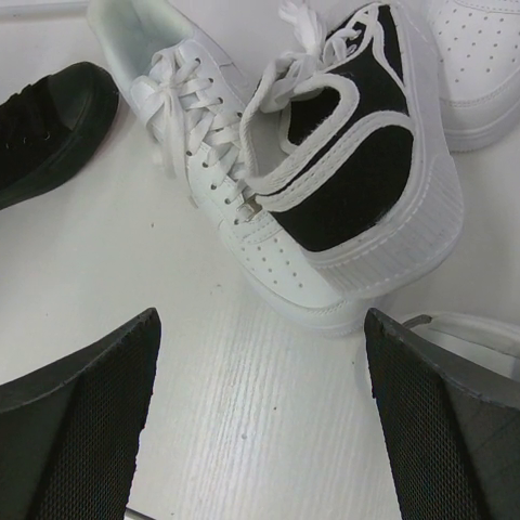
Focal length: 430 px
Suppose the all-black shoe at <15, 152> and the white sneaker at <497, 43> switched positions. On which side of the all-black shoe would the white sneaker at <497, 43> then be, left or right? -> left
Which side edge, left or right, would the black-and-white sneaker at <358, 178> leave the frame through if it took the longest horizontal path out? -> left
Swinging the camera to the right, is the white sneaker at <497, 43> lost from view later or earlier than the middle of the current shot? -> later
A cursor meant for the black-and-white sneaker at <358, 178> was placed on the all-black shoe by mistake. Which direction, as seen in this photo, corrects it: left or right? -> right
